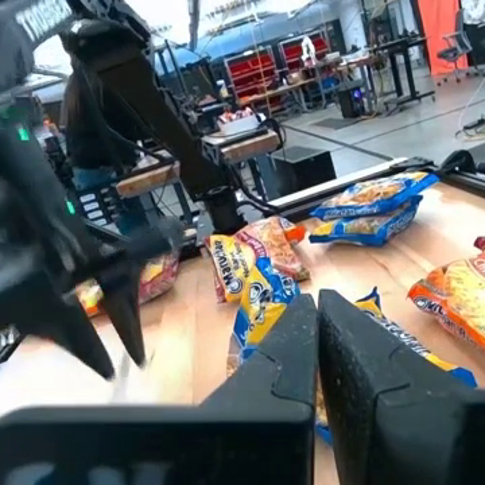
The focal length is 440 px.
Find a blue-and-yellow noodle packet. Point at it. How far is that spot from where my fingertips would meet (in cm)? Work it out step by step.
Where the fingertips would meet: at (312, 319), depth ≈ 10.9 cm
Blue-and-yellow noodle packet: at (372, 197), depth ≈ 58.7 cm
Forward = object depth − fingertip depth = 58.7 − 10.9 = 47.8 cm
Right of the fingertips ≈ 12.6 cm
Down from the fingertips ≈ -8.1 cm
Total distance = √(forward² + right² + down²) = √(47.8² + 12.6² + (-8.1)²) = 50.1 cm
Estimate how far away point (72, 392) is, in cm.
47.2
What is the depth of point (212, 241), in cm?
59.6
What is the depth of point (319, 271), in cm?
55.8
